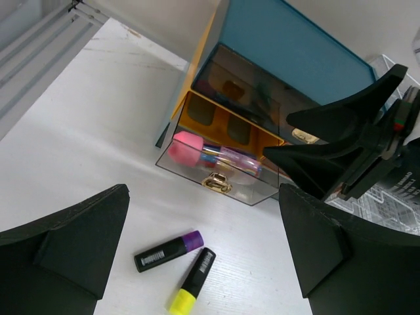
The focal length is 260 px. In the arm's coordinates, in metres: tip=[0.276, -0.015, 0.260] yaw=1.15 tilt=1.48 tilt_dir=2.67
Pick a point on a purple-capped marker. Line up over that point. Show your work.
Purple-capped marker: at (168, 251)
Where the gripper would land: (116, 267)
Gap right in the picture ≈ 0.063 m
Gap up in the picture ≈ 0.026 m
Picture right, in the arm's axes = (cos(yaw), sin(yaw)) = (cos(1.15), sin(1.15)) = (0.408, 0.913)
Picture up, in the arm's axes = (-sin(yaw), cos(yaw)) = (-0.913, 0.408)
Move = gap right · picture right + gap up · picture up = 0.063 · (0.408, 0.913) + 0.026 · (-0.913, 0.408) = (0.002, 0.068) m
New position = tip + move = (0.276, -0.015) + (0.002, 0.068) = (0.278, 0.053) m
Distance to move = √(0.002² + 0.068²) = 0.068 m
Lined up already (within 0.02 m)? 0.068 ≥ 0.02, so no
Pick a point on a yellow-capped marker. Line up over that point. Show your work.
Yellow-capped marker: at (192, 282)
Where the gripper would land: (116, 267)
Gap right in the picture ≈ 0.103 m
Gap up in the picture ≈ -0.014 m
Picture right, in the arm's axes = (cos(yaw), sin(yaw)) = (cos(1.15), sin(1.15)) = (0.408, 0.913)
Picture up, in the arm's axes = (-sin(yaw), cos(yaw)) = (-0.913, 0.408)
Move = gap right · picture right + gap up · picture up = 0.103 · (0.408, 0.913) + (-0.014) · (-0.913, 0.408) = (0.055, 0.088) m
New position = tip + move = (0.276, -0.015) + (0.055, 0.088) = (0.331, 0.073) m
Distance to move = √(0.055² + 0.088²) = 0.104 m
Lined up already (within 0.02 m)? 0.104 ≥ 0.02, so no
